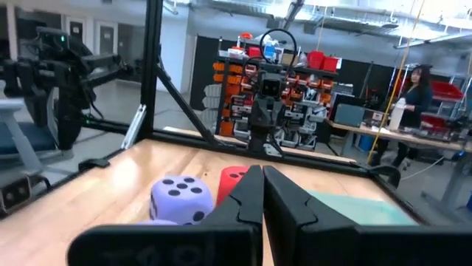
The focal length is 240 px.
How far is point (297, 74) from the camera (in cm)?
223.3
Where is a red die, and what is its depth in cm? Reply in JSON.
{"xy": [233, 173], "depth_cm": 42.6}
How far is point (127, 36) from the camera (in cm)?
462.3
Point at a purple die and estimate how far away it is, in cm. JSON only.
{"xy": [181, 195], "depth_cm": 32.9}
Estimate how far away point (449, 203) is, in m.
2.505
